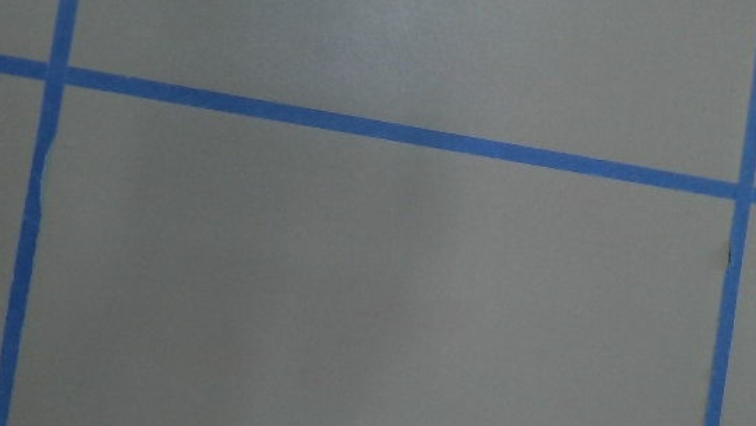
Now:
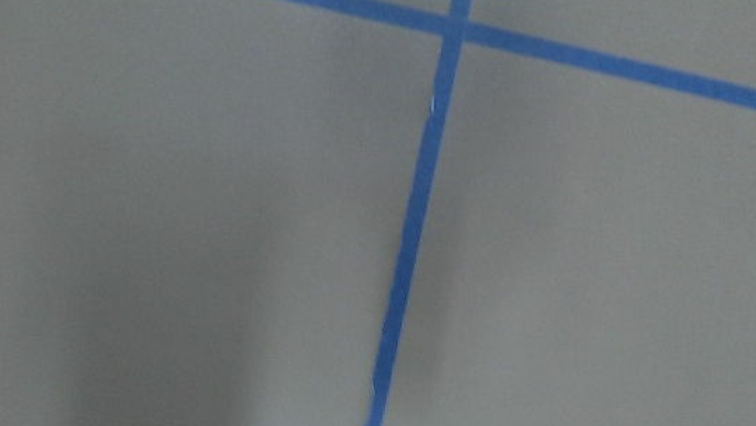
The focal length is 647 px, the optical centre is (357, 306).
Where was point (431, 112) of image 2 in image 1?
[728, 259]
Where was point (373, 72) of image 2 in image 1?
[679, 228]
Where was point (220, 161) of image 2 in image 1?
[560, 312]
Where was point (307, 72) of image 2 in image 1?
[627, 232]
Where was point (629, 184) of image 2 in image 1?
out of view
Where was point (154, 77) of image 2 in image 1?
[503, 245]
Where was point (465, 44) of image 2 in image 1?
[750, 200]
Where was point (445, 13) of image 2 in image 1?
[733, 176]
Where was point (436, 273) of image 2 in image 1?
[739, 393]
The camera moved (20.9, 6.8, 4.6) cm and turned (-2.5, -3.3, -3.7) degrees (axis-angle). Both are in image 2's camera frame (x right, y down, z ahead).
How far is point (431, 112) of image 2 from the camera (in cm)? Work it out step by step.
Match in image 1: (728, 259)
Lens distortion: small
With the camera's turn undone = (728, 259) rotated by (2.5, 3.3, 3.7) degrees = (784, 255)
Shift in x = 784 − 431 = 353 px
Pixels from centre = 784 − 357 = 427 px
Depth = (focal length × move right − pixels from centre × move ahead) / shift = (647 × 20.9 − 427 × 4.6) / 353 = (13522.3 − 1964.2) / 353 = 11558.1 / 353 = 32.7 cm
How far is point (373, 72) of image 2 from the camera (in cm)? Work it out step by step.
Match in image 1: (679, 228)
Lens distortion: small
With the camera's turn undone = (679, 228) rotated by (2.5, 3.3, 3.7) degrees = (734, 219)
Shift in x = 734 − 373 = 361 px
Pixels from centre = 734 − 357 = 377 px
Depth = (focal length × move right − pixels from centre × move ahead) / shift = (647 × 20.9 − 377 × 4.6) / 361 = (13522.3 − 1734.2) / 361 = 11788.1 / 361 = 32.7 cm
